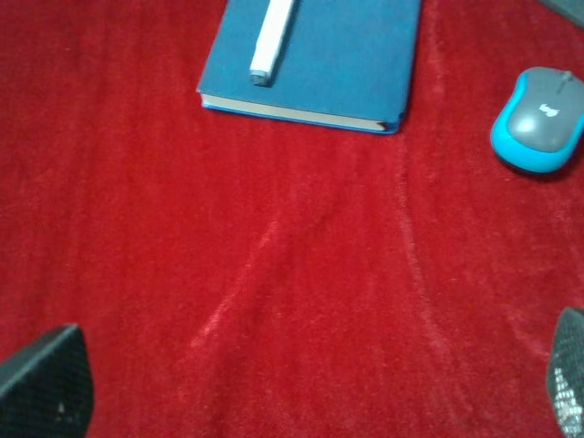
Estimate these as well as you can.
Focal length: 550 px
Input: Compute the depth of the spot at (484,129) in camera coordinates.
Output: 42.1cm
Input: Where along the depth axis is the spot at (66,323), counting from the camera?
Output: 36.1cm
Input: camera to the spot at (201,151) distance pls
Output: 42.1cm
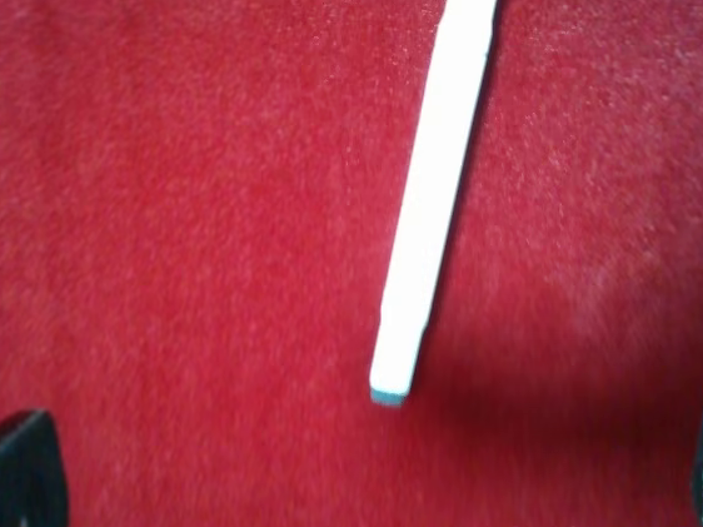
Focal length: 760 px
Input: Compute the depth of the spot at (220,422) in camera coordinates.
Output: 28.0cm
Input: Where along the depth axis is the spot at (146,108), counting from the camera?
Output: 26.0cm
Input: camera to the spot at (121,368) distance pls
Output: 27.8cm
